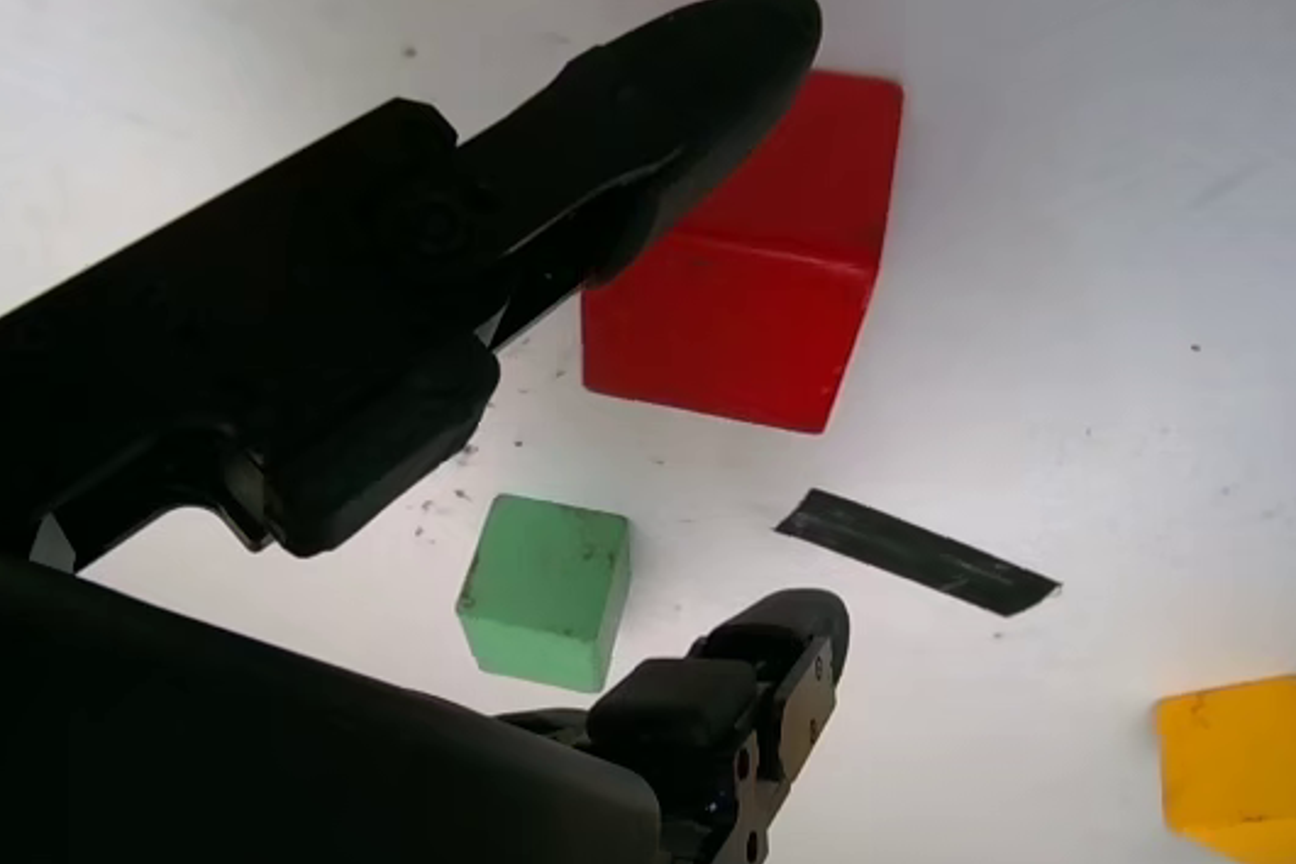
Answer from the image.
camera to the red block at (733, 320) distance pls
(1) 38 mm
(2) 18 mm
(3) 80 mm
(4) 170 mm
4
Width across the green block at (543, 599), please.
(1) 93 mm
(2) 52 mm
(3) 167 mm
2
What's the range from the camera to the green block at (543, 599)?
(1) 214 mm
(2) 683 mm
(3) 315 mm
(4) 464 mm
3
